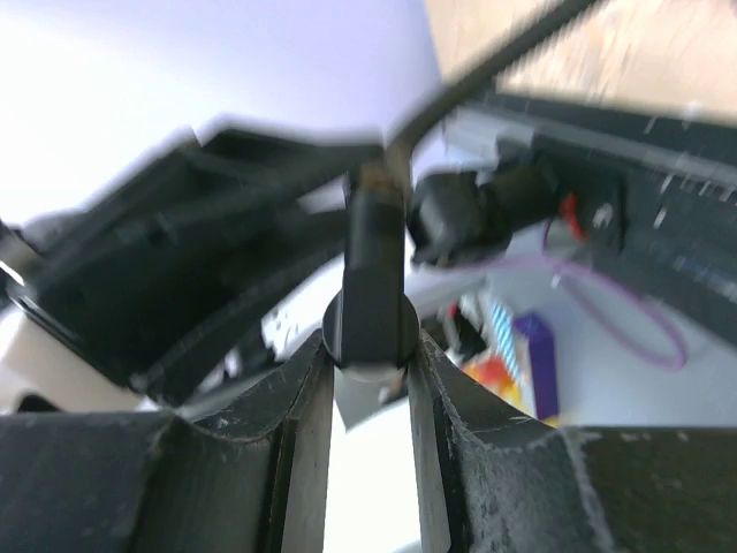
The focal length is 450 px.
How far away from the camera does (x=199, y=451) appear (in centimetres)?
4.2

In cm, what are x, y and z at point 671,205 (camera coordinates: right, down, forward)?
(19.8, -5.3, 30.2)

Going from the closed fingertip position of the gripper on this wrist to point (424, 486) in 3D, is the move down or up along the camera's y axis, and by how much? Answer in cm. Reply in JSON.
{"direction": "down", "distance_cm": 3.1}

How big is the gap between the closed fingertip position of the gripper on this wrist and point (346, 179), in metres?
0.055

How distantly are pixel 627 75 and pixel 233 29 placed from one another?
47.3 centimetres

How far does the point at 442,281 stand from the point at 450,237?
0.401 meters

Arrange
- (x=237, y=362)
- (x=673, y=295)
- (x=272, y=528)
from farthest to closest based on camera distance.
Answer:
(x=237, y=362) > (x=673, y=295) > (x=272, y=528)

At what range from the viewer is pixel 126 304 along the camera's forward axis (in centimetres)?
15.2

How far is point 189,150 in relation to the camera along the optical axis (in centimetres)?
18.0

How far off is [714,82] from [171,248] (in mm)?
285

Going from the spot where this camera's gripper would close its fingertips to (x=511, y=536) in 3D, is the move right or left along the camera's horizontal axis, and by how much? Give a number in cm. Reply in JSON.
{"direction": "right", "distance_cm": 1.6}

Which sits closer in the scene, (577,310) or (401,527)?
(577,310)

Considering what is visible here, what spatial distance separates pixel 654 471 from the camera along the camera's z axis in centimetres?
3.1

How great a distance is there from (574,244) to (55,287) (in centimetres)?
42.6

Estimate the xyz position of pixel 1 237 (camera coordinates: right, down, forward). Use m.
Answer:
(-0.123, -0.015, 0.146)

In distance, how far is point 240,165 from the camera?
0.170 meters

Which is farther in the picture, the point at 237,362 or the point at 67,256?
the point at 237,362

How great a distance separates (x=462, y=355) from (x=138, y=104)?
47.44 inches

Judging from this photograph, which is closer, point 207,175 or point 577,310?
point 207,175

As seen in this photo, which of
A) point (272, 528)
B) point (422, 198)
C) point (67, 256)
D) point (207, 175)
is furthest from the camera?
point (422, 198)

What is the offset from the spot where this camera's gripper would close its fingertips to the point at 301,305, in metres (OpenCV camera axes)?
(-0.077, 0.005, 0.316)

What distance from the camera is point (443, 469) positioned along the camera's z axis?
0.250 ft

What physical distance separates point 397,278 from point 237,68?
57.4cm

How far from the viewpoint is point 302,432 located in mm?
80

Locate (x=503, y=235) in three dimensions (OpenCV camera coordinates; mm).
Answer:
(111, -42, 399)

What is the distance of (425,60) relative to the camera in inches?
24.88

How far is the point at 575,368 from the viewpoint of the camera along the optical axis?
56.2 cm
